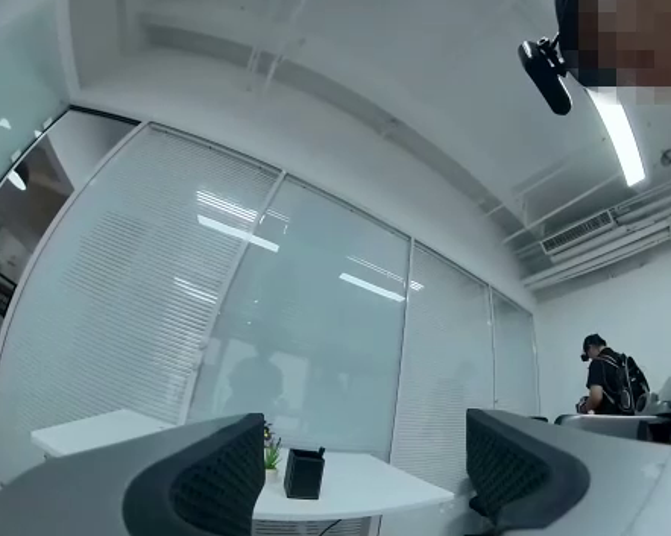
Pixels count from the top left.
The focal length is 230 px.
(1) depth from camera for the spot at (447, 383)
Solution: I'd say 136.1 cm.
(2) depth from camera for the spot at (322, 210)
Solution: I'd say 154.2 cm.
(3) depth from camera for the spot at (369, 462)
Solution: I'd say 83.3 cm.
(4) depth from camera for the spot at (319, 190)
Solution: I'd say 159.2 cm.
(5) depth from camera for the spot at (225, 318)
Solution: I'd say 104.2 cm.
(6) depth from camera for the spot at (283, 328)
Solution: I'd say 112.6 cm.
